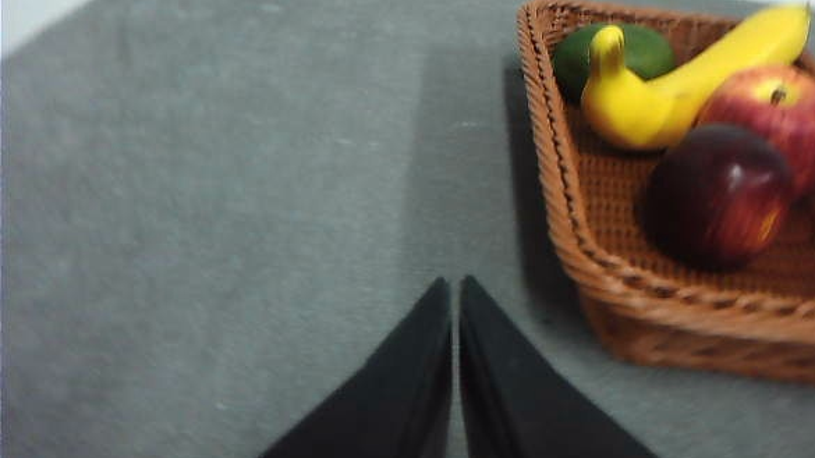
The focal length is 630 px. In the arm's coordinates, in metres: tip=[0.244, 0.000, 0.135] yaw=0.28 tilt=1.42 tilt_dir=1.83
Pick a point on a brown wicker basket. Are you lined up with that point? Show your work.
Brown wicker basket: pixel (697, 302)
Spot straight below the gripper: below the image
Error right in the image ≈ 0.089 m
Error up in the image ≈ 0.070 m
Image right, in the arm's axes = (cos(yaw), sin(yaw)) = (cos(0.28), sin(0.28)) = (0.961, 0.276)
Image up, in the arm's axes = (-sin(yaw), cos(yaw)) = (-0.276, 0.961)
Move = error right · image right + error up · image up = 0.089 · (0.961, 0.276) + 0.070 · (-0.276, 0.961) = (0.066, 0.092) m
New position = tip + move = (0.244, 0.000) + (0.066, 0.092) = (0.310, 0.092) m
Distance to move = √(0.066² + 0.092²) = 0.113 m
Lined up (within 0.02 m)? 0.113 ≥ 0.02, so no
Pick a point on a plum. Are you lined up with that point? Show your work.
Plum: pixel (718, 195)
Spot straight below the gripper: below the image
Error right in the image ≈ 0.121 m
Error up in the image ≈ 0.137 m
Image right, in the arm's axes = (cos(yaw), sin(yaw)) = (cos(0.28), sin(0.28)) = (0.961, 0.276)
Image up, in the arm's axes = (-sin(yaw), cos(yaw)) = (-0.276, 0.961)
Move = error right · image right + error up · image up = 0.121 · (0.961, 0.276) + 0.137 · (-0.276, 0.961) = (0.078, 0.165) m
New position = tip + move = (0.244, 0.000) + (0.078, 0.165) = (0.322, 0.165) m
Distance to move = √(0.078² + 0.165²) = 0.183 m
Lined up (within 0.02 m)? 0.183 ≥ 0.02, so no
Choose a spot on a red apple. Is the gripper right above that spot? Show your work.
Red apple: pixel (780, 117)
Spot straight below the gripper: below the image
Error right in the image ≈ 0.165 m
Error up in the image ≈ 0.189 m
Image right, in the arm's axes = (cos(yaw), sin(yaw)) = (cos(0.28), sin(0.28)) = (0.961, 0.276)
Image up, in the arm's axes = (-sin(yaw), cos(yaw)) = (-0.276, 0.961)
Move = error right · image right + error up · image up = 0.165 · (0.961, 0.276) + 0.189 · (-0.276, 0.961) = (0.106, 0.227) m
New position = tip + move = (0.244, 0.000) + (0.106, 0.227) = (0.350, 0.227) m
Distance to move = √(0.106² + 0.227²) = 0.251 m
Lined up (within 0.02 m)? 0.251 ≥ 0.02, so no
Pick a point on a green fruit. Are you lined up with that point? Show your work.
Green fruit: pixel (648, 52)
Spot straight below the gripper: below the image
Error right in the image ≈ 0.126 m
Error up in the image ≈ 0.287 m
Image right, in the arm's axes = (cos(yaw), sin(yaw)) = (cos(0.28), sin(0.28)) = (0.961, 0.276)
Image up, in the arm's axes = (-sin(yaw), cos(yaw)) = (-0.276, 0.961)
Move = error right · image right + error up · image up = 0.126 · (0.961, 0.276) + 0.287 · (-0.276, 0.961) = (0.042, 0.311) m
New position = tip + move = (0.244, 0.000) + (0.042, 0.311) = (0.286, 0.311) m
Distance to move = √(0.042² + 0.311²) = 0.314 m
Lined up (within 0.02 m)? 0.314 ≥ 0.02, so no
